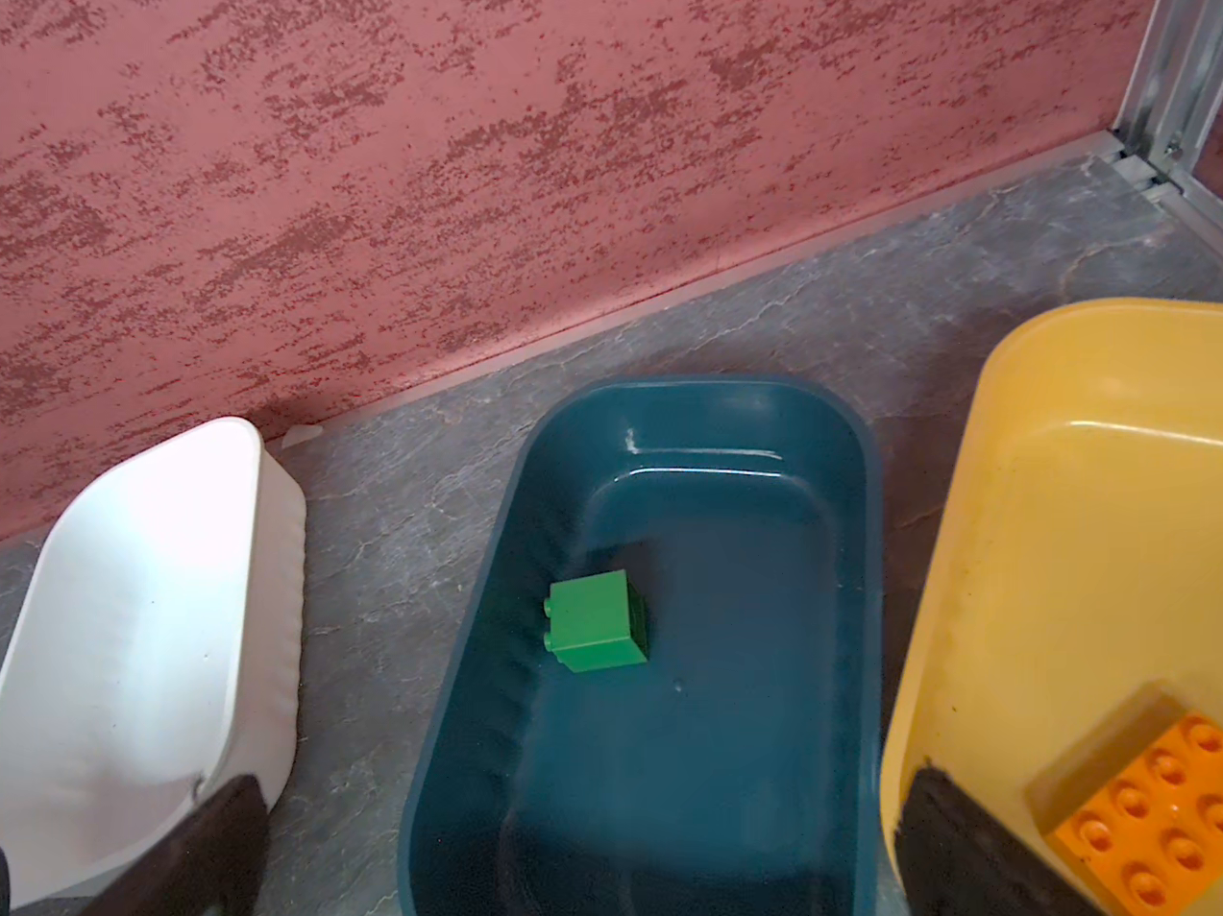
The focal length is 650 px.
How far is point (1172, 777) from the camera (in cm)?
21.1
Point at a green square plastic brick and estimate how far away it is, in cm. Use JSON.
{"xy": [595, 633], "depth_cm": 29.5}
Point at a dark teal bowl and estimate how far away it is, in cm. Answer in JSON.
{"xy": [639, 836], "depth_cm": 27.4}
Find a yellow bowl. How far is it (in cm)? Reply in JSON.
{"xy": [1222, 537], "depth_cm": 25.8}
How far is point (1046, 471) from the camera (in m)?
0.29
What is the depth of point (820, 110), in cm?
38.7
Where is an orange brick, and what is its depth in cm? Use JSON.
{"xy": [1152, 840], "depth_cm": 20.5}
